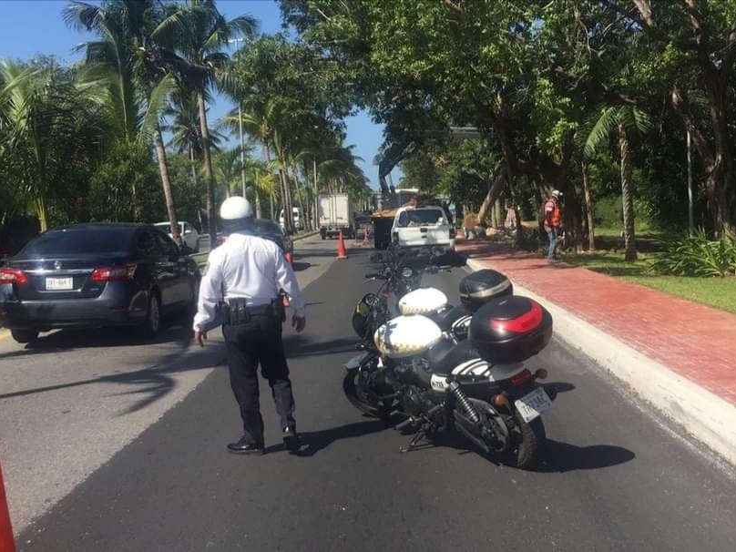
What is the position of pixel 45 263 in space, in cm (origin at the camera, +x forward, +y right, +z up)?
(1088, -405, 15)

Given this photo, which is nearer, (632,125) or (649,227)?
(632,125)

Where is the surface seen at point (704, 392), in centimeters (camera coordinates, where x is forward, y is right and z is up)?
(671, 270, -93)

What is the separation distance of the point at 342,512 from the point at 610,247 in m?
24.5

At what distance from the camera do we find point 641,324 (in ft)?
34.6

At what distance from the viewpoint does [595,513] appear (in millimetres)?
4889

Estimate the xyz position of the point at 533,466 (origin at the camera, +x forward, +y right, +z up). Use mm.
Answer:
(5716, 1121, -1294)

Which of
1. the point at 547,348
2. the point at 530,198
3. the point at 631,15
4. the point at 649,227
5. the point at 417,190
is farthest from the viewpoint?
the point at 417,190

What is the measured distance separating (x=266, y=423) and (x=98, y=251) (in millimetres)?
5115

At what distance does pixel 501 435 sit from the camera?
5.53 m

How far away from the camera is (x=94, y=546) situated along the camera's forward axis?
4668mm

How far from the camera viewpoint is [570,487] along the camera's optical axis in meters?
5.34

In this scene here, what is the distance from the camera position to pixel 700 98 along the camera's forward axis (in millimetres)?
22666

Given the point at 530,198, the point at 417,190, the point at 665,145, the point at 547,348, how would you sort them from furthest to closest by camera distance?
the point at 417,190 > the point at 530,198 > the point at 665,145 > the point at 547,348

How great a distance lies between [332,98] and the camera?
2558cm

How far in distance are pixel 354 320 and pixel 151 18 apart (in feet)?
71.3

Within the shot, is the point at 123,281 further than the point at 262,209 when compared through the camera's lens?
No

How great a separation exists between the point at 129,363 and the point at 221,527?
5.54 metres

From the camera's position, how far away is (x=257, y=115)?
41200 mm

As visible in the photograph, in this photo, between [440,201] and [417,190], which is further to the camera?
[417,190]

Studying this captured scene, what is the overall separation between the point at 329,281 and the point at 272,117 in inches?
638

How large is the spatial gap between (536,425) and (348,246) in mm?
36336

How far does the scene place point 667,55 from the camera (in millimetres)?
16692
